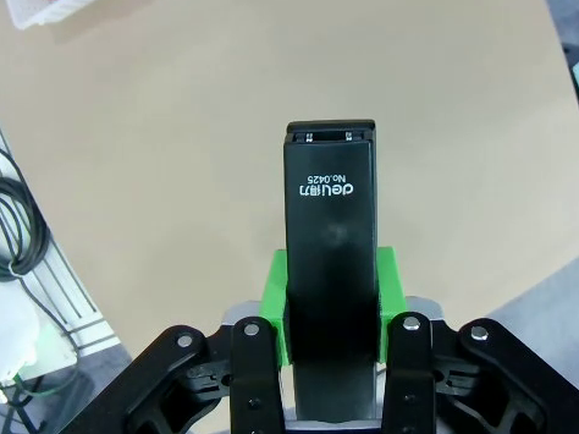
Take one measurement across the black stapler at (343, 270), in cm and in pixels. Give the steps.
Real size ≈ 2.6 cm
Opposite edges: (287, 272), (377, 270)
Size in the image = √((377 − 287)² + (272 − 270)²) = 90 px
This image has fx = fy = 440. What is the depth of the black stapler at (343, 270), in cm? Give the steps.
Distance = focal length × real size ÷ size in the image = 440 × 2.6 ÷ 90 = 12.7 cm
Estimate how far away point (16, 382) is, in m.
0.50
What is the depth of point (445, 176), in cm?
45.8
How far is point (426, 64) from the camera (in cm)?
43.4
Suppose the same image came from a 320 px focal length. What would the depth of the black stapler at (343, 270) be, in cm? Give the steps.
Distance = focal length × real size ÷ size in the image = 320 × 2.6 ÷ 90 = 9.2 cm
